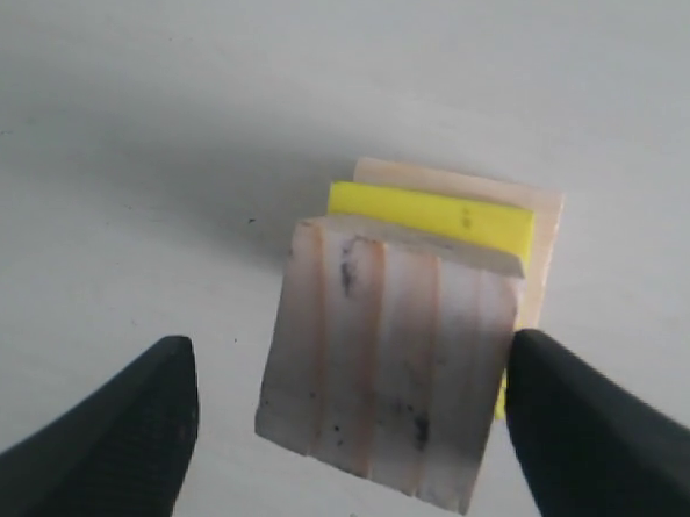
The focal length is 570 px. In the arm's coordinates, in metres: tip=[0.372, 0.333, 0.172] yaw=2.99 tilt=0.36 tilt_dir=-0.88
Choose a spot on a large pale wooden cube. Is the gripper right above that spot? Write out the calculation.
Large pale wooden cube: at (390, 342)
Where the gripper would land: (351, 376)
Error right in the picture ~ 0.008 m
Error up in the picture ~ 0.009 m
Picture right, in the arm's axes = (cos(yaw), sin(yaw)) = (cos(2.99), sin(2.99)) = (-0.989, 0.151)
Picture up, in the arm's axes = (-sin(yaw), cos(yaw)) = (-0.151, -0.989)
Move = error right * picture right + error up * picture up = 0.008 * (-0.989, 0.151) + 0.009 * (-0.151, -0.989) = (-0.009, -0.008) m
Goal = tip + move = (0.372, 0.333) + (-0.009, -0.008) = (0.363, 0.325) m
Length of the move = sqrt((-0.009)**2 + (-0.008)**2) = 0.012 m
Lined up (within 0.02 m)? 0.012 < 0.02, so yes
